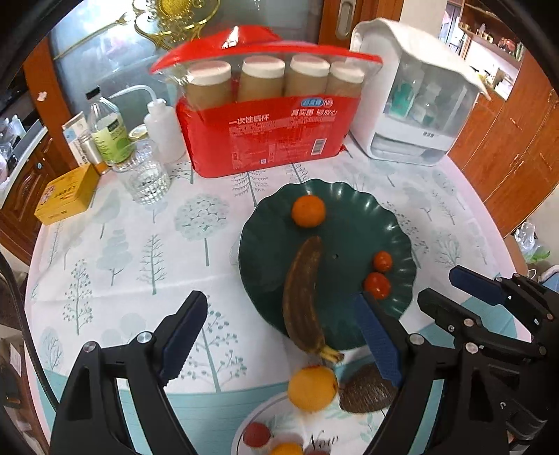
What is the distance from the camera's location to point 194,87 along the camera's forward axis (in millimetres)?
193

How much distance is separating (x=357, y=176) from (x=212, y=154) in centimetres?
25.7

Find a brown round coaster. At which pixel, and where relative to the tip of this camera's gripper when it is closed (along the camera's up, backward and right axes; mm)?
[367, 392], offset (-119, -28, 88)

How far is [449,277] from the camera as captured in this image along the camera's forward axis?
0.141 metres

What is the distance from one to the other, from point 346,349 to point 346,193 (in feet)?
0.741

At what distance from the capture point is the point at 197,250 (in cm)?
28.2

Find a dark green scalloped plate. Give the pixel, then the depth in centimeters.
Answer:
(349, 224), 30.7 centimeters

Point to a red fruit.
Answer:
(256, 434)

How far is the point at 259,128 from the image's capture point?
0.276 metres

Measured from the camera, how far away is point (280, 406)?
189 mm

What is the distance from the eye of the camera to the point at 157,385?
0.049 m

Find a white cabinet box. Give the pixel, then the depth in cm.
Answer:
(416, 95), 27.8 cm

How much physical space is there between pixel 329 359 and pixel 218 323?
0.134 meters

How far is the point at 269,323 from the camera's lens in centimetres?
21.8

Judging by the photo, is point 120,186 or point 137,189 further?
point 120,186

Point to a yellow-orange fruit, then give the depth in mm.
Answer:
[312, 387], 167 mm

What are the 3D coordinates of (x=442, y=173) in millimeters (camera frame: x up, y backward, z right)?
(167, -421, 429)

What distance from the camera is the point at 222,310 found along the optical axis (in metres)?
0.244

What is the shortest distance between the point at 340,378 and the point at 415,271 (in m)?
0.173

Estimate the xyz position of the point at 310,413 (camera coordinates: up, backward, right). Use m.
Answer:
(-0.205, -0.185, 0.037)

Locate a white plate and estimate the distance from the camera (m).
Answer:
(280, 417), 0.182 m

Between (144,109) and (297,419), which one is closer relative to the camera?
(297,419)
